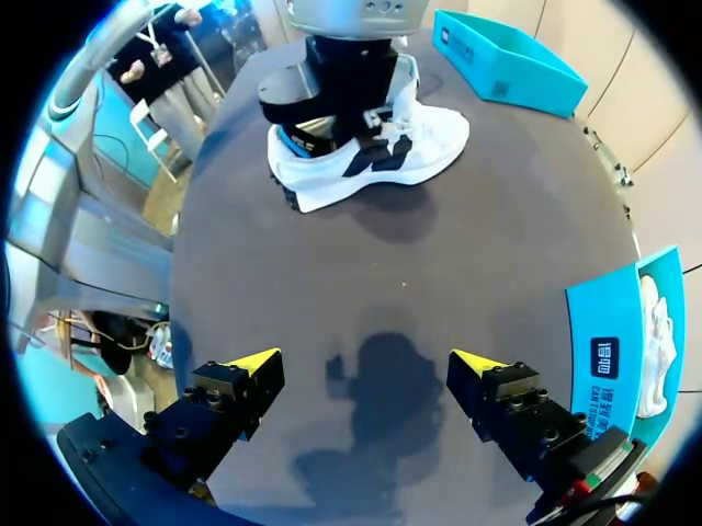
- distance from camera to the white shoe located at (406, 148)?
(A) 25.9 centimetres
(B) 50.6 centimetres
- (A) 25.9 centimetres
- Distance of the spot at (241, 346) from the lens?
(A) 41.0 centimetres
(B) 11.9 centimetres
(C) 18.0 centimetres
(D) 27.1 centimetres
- (D) 27.1 centimetres
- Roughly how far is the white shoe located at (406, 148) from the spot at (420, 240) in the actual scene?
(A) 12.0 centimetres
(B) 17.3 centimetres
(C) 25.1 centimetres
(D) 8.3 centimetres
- (A) 12.0 centimetres
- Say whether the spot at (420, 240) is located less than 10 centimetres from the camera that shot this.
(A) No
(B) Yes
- (A) No
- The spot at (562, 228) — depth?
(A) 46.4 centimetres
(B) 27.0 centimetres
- (B) 27.0 centimetres
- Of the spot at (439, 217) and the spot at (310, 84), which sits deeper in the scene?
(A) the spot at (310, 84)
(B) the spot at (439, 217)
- (B) the spot at (439, 217)
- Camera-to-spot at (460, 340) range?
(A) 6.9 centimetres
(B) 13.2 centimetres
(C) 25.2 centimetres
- (C) 25.2 centimetres
